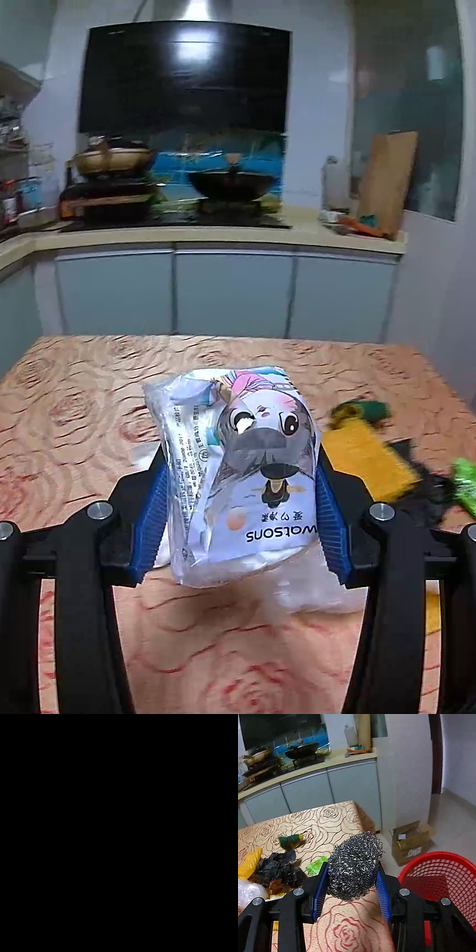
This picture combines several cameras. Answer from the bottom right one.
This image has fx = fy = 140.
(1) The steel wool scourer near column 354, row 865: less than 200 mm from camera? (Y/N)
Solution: Y
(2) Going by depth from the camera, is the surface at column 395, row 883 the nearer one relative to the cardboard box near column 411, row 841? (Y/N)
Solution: Y
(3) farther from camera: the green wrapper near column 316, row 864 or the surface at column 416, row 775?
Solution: the surface at column 416, row 775
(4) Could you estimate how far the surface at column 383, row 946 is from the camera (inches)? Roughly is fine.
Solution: 6 in
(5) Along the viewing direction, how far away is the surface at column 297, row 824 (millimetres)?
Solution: 460 mm
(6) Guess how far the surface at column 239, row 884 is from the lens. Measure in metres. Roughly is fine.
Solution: 0.19 m
